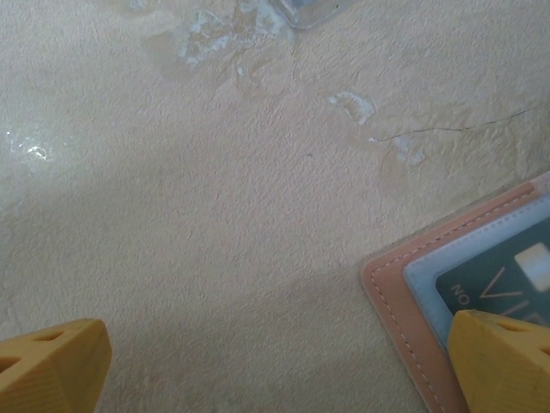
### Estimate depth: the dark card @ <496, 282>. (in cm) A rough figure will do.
About 10 centimeters

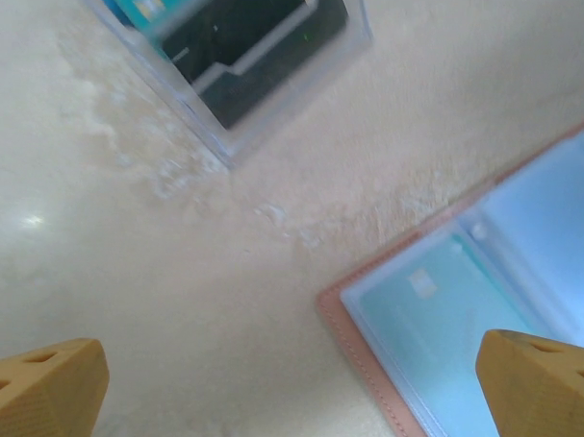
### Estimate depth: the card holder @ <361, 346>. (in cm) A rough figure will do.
About 17 centimeters

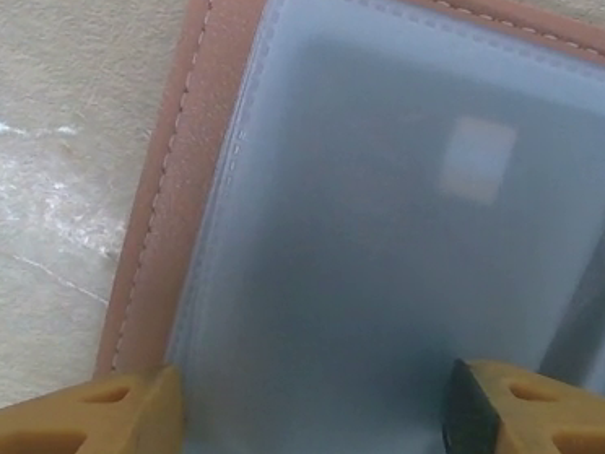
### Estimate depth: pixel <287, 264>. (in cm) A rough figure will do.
About 9 centimeters

